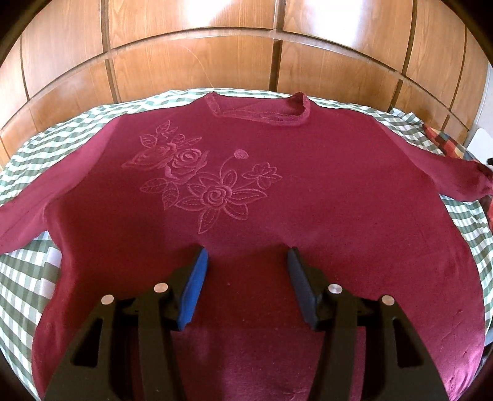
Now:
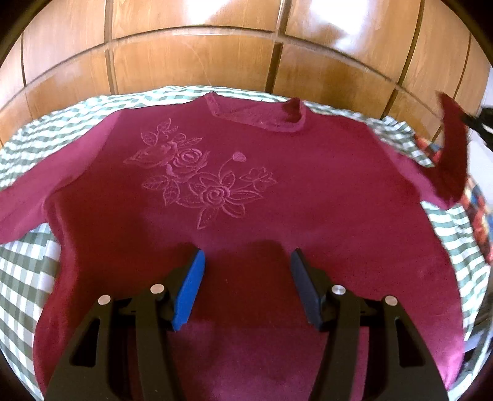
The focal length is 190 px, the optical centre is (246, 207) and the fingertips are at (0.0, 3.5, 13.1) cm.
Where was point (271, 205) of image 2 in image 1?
[275, 204]
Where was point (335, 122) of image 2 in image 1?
[340, 115]
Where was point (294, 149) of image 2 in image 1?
[299, 143]
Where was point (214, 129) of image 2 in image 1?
[214, 127]
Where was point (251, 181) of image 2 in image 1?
[255, 178]
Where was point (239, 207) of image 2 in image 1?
[241, 207]
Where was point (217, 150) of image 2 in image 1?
[217, 149]
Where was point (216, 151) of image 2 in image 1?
[216, 149]
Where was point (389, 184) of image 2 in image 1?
[398, 176]
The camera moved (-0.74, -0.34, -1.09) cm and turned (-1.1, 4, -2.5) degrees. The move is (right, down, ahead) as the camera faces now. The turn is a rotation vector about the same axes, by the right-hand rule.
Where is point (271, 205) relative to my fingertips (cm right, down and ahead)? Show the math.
Same point in image 1: (275, 204)
Lens distortion: small
Without the rotation = (275, 204) rotated by (1.1, -4, 2.5) degrees = (262, 201)
Shift in x = 262 − 271 = -9 px, too small to triangulate
Depth by eye ≈ 14.5 cm
Right of the camera = (x − centre x) × depth ÷ focal length = (271 − 246) × 14.5 ÷ 190 = 1.9 cm
Down from the camera = (y − centre y) × depth ÷ focal length = (205 − 207) × 14.5 ÷ 190 = -0.2 cm
Offset = (right, down, depth) − fingertips = (1.9, -0.2, 14.5) − (0.0, 3.5, 13.1) = (1.9, -3.7, 1.4) cm
Between the fingers? no
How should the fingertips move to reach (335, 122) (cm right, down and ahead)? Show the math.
Same point in image 1: (340, 115)
Lens distortion: too large to triangulate
Depth by eye ≈ 23.9 cm
Right of the camera ≈ 13.2 cm
Down from the camera ≈ -12.5 cm
Offset = (right, down, depth) − fingertips = (13.2, -12.5, 23.9) − (0.0, 3.5, 13.1) = (13.2, -16.0, 10.8) cm
Between the fingers? no
